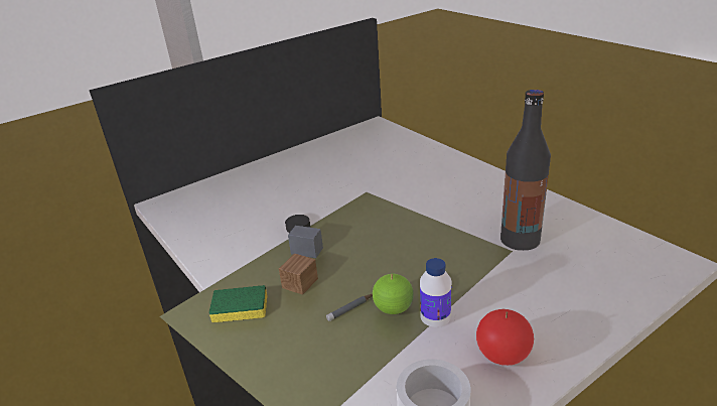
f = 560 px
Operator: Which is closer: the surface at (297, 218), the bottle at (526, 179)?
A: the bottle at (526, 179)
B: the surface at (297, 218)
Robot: A: the bottle at (526, 179)
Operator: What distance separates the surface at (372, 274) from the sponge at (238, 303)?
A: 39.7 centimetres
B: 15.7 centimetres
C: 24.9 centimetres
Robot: C: 24.9 centimetres
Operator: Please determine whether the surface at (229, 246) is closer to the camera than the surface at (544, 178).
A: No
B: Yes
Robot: A: No
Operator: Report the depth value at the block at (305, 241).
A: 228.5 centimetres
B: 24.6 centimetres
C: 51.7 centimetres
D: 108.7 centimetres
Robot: D: 108.7 centimetres
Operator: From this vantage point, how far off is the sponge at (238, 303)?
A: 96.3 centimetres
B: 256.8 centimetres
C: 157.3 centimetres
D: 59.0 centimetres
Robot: A: 96.3 centimetres
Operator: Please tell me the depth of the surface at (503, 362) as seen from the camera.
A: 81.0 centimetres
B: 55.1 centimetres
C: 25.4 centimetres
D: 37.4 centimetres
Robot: A: 81.0 centimetres
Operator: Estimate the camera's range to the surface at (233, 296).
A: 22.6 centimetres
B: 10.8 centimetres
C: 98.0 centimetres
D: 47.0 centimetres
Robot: C: 98.0 centimetres
